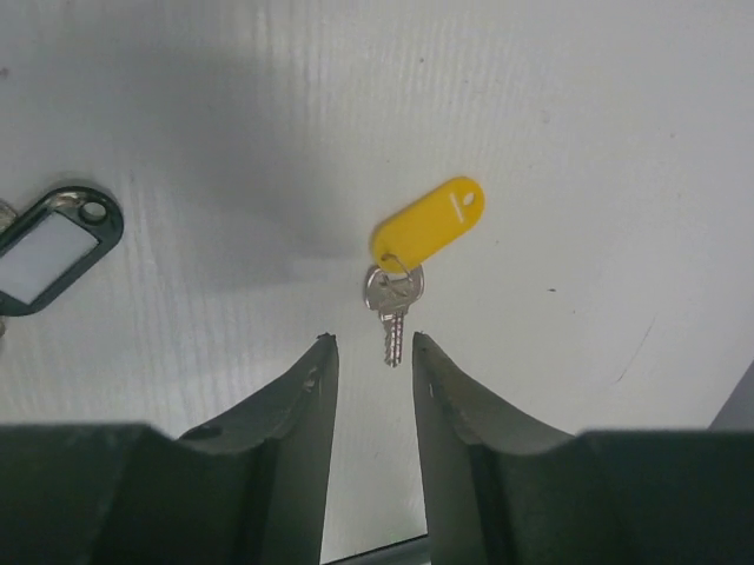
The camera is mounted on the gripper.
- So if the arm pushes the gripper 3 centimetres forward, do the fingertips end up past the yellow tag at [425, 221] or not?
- Nope
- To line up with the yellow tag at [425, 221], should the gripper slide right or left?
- Right
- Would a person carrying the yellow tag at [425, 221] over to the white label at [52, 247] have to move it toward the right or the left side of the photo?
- Left
